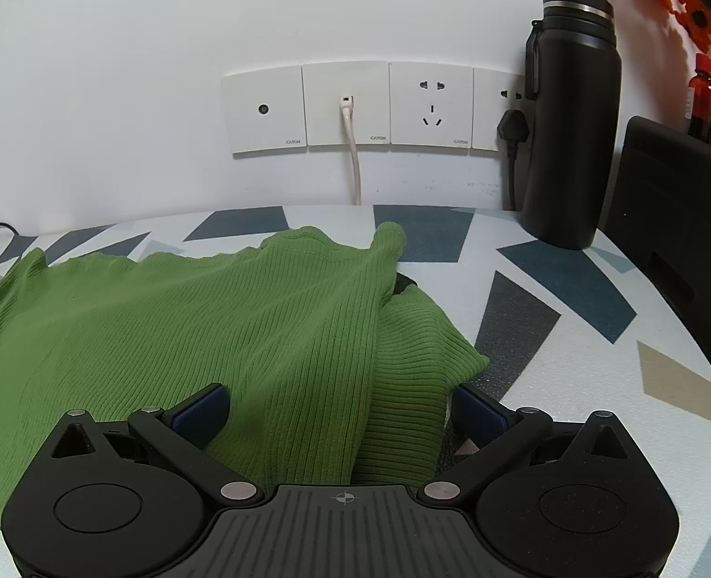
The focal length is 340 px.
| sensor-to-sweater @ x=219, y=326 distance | 16 cm |
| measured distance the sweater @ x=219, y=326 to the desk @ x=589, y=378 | 20 cm |
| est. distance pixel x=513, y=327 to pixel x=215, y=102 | 35 cm |
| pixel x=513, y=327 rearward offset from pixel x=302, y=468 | 10 cm |
